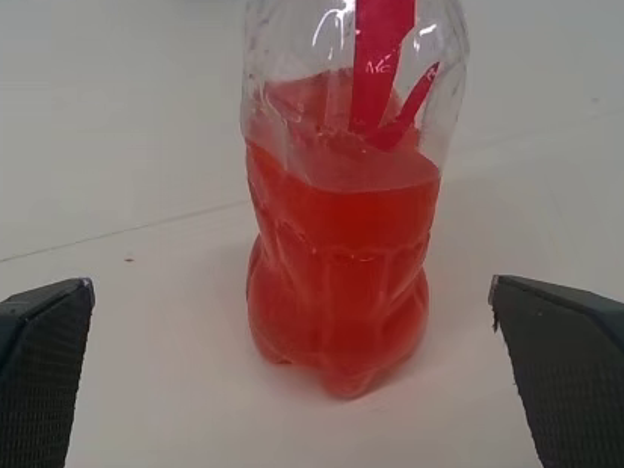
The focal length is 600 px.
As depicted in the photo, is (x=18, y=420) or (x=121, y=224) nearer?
(x=18, y=420)

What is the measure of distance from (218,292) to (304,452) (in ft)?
0.232

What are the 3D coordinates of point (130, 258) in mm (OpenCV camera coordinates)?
(-74, 10, 237)

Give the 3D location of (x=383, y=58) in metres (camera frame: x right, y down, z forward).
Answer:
(0.016, -0.039, 0.137)

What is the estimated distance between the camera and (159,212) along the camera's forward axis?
259mm

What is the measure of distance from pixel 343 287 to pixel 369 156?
3.9 cm

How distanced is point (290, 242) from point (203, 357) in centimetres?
6.8

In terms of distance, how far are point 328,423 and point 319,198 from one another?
0.079 m

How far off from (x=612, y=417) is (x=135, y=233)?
0.208m

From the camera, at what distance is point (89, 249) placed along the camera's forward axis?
24.2 centimetres

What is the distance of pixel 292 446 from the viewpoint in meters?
0.178

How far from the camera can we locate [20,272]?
232 mm

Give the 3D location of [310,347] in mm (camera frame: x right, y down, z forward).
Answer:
(-1, 34, 174)

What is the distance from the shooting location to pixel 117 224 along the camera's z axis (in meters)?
0.253

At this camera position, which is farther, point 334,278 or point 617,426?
point 334,278

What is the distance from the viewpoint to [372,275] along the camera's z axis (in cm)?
15.8

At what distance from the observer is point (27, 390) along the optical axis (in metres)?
0.070

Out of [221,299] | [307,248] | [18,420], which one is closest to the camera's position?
[18,420]

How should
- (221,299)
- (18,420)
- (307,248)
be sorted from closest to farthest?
(18,420), (307,248), (221,299)

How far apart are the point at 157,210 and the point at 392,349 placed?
5.10 inches

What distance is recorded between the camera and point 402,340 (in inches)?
7.15

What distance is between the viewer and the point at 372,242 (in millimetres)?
150

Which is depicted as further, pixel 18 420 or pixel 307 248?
pixel 307 248
